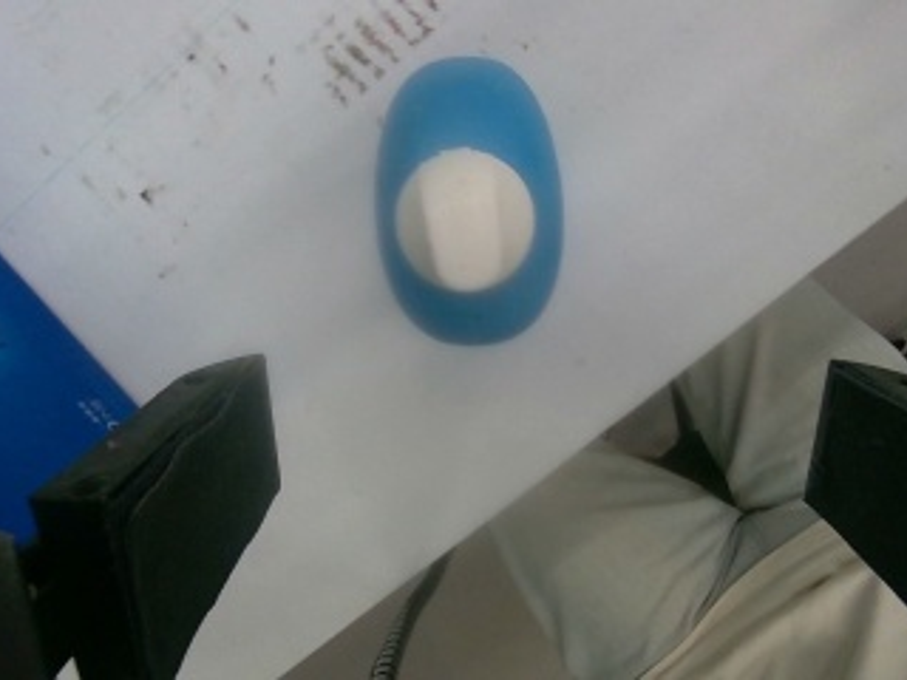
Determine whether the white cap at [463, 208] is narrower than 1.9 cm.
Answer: Nope.
